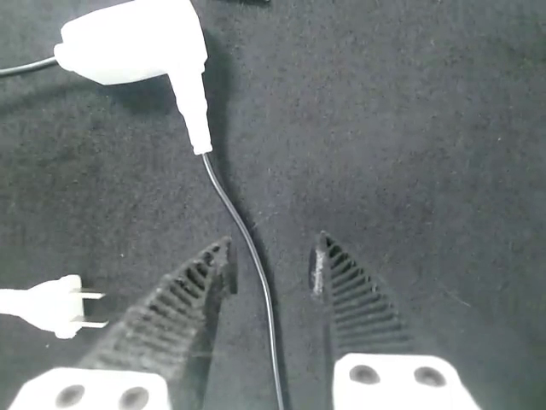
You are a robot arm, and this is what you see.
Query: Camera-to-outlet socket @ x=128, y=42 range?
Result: Close to 14.5 cm.
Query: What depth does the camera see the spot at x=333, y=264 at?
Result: Around 11.3 cm.
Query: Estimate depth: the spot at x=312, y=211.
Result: It's 16.7 cm away.
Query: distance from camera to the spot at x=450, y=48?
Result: Around 16.7 cm.
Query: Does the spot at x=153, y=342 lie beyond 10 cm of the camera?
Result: No
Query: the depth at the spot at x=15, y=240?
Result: About 16.9 cm.
